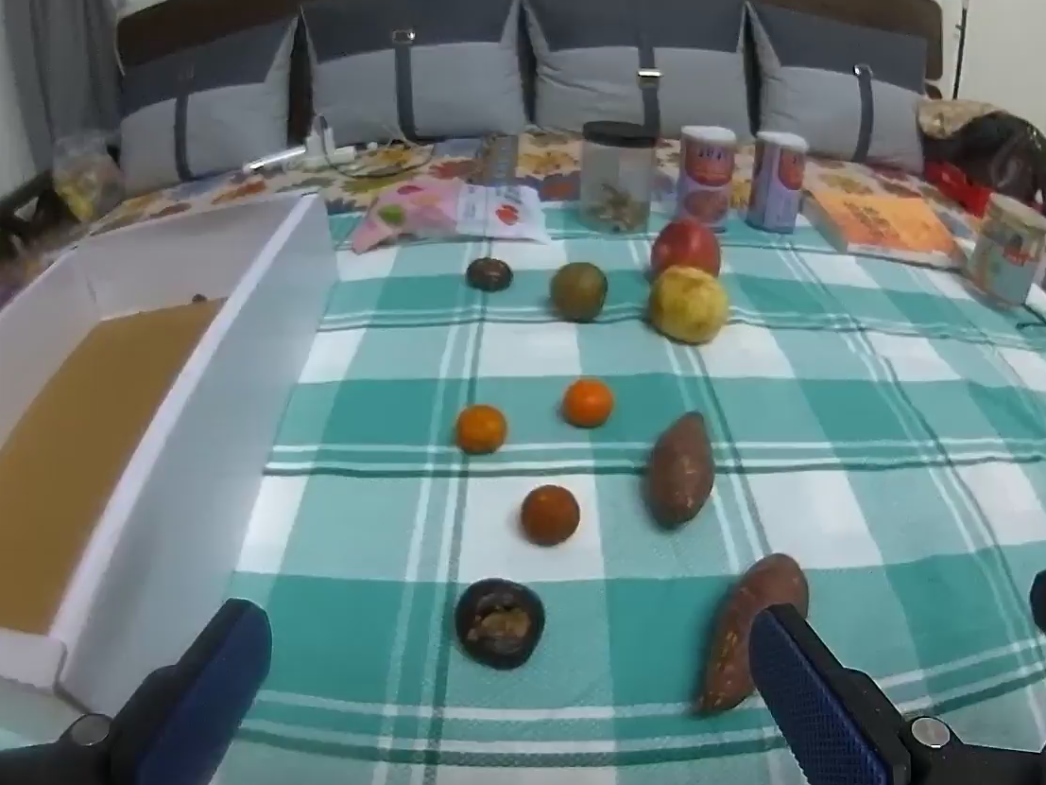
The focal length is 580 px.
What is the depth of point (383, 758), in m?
0.225
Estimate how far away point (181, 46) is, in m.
1.228
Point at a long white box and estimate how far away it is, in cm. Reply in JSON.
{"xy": [163, 546], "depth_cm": 23.0}
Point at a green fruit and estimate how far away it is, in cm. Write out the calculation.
Pixel: (578, 289)
Edge pixels: (578, 262), (578, 322)
Size in the image = 322 - 262 = 60 px
Physical size ≈ 4.9 cm
Depth = focal length * physical size / size in the image = 580 * 4.9 / 60 = 47.4 cm
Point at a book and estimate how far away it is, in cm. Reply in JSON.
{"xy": [872, 225], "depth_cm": 59.9}
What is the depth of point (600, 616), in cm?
27.5
